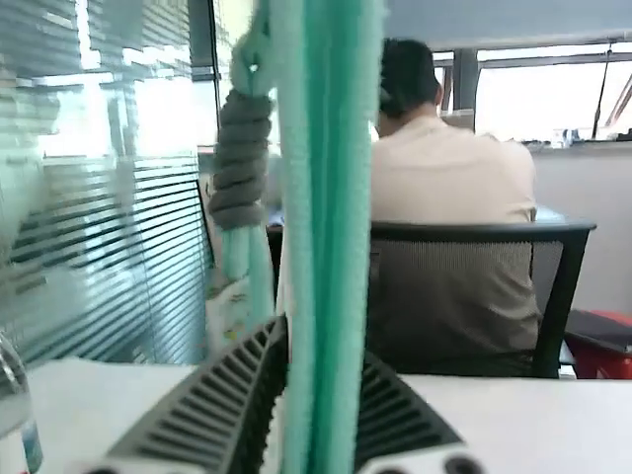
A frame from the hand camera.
i need the depth for the spot at pixel (x=553, y=87)
Measure in inches. 80.1
I'd like the distance from the camera to the spot at pixel (x=480, y=150). Measure in inches. 34.4
For this photo, is the spot at pixel (x=6, y=255) or the spot at pixel (x=508, y=201) closer to the camera? spot at pixel (x=6, y=255)
How distant is the spot at pixel (x=6, y=255) from the spot at pixel (x=480, y=150), in inches? 32.8
For this image, is the spot at pixel (x=129, y=94) less than 70 in away from the camera? Reply YES or NO. YES
